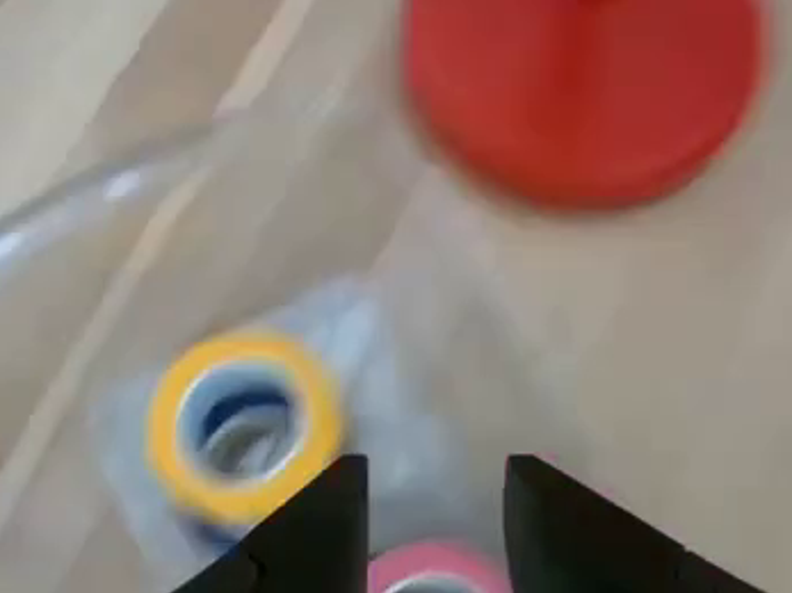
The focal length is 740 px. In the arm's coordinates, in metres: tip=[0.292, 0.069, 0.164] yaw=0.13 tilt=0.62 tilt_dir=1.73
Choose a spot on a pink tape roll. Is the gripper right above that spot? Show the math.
Pink tape roll: pixel (437, 569)
Where the gripper would land: (403, 531)
Offset right in the image ~ 0.009 m
Offset up in the image ~ -0.013 m
Image right, in the arm's axes = (cos(yaw), sin(yaw)) = (cos(0.13), sin(0.13)) = (0.992, 0.130)
Image up, in the arm's axes = (-sin(yaw), cos(yaw)) = (-0.130, 0.992)
Move = offset right * image right + offset up * image up = 0.009 * (0.992, 0.130) + (-0.013) * (-0.130, 0.992) = (0.011, -0.012) m
New position = tip + move = (0.292, 0.069) + (0.011, -0.012) = (0.303, 0.057) m
Distance to move = sqrt(0.011**2 + (-0.012)**2) = 0.016 m
Lined up (within 0.02 m)? 0.016 < 0.02, so yes
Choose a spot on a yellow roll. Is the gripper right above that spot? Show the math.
Yellow roll: pixel (229, 500)
Where the gripper would land: (403, 531)
Offset right in the image ~ -0.057 m
Offset up in the image ~ 0.007 m
Image right, in the arm's axes = (cos(yaw), sin(yaw)) = (cos(0.13), sin(0.13)) = (0.992, 0.130)
Image up, in the arm's axes = (-sin(yaw), cos(yaw)) = (-0.130, 0.992)
Move = offset right * image right + offset up * image up = -0.057 * (0.992, 0.130) + 0.007 * (-0.130, 0.992) = (-0.057, 0.000) m
New position = tip + move = (0.292, 0.069) + (-0.057, 0.000) = (0.235, 0.069) m
Distance to move = sqrt((-0.057)**2 + 0.000**2) = 0.057 m
Lined up (within 0.02 m)? 0.057 >= 0.02, so no
